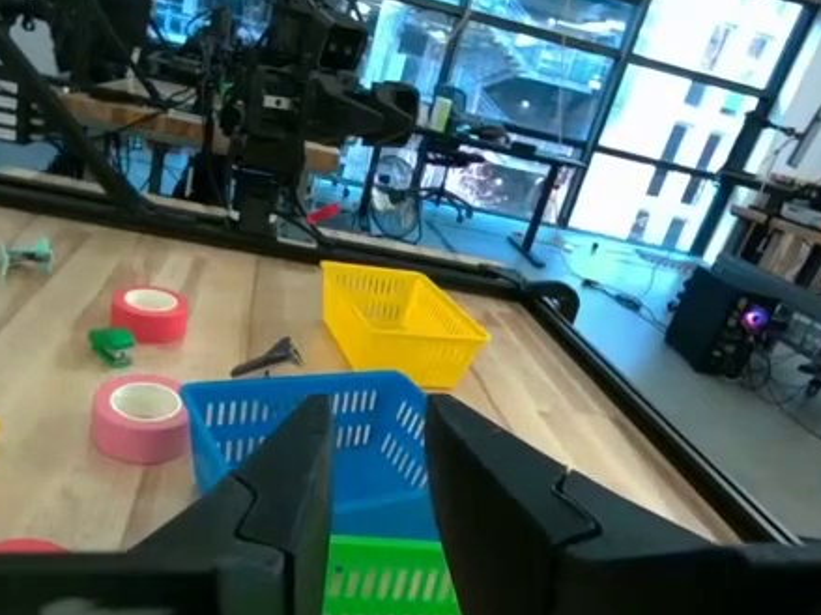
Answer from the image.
If the image is covered over from the bottom upward, is the pink tape roll at (131, 417) hidden before the red roll at (152, 309)?
(a) no
(b) yes
Answer: (b)
With respect to the red roll at (152, 309), does a leftward slide of the gripper in the camera image move it toward it or away from it?
(a) away from it
(b) toward it
Answer: (b)
